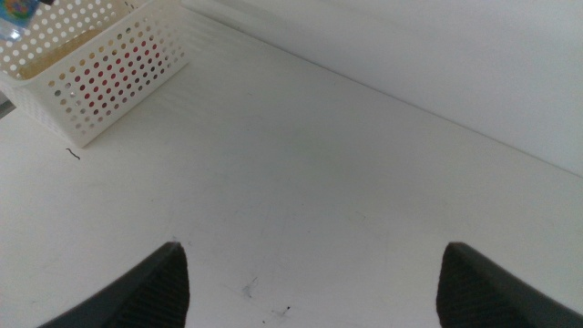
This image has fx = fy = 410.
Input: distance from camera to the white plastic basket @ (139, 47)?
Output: 575 millimetres, roughly.
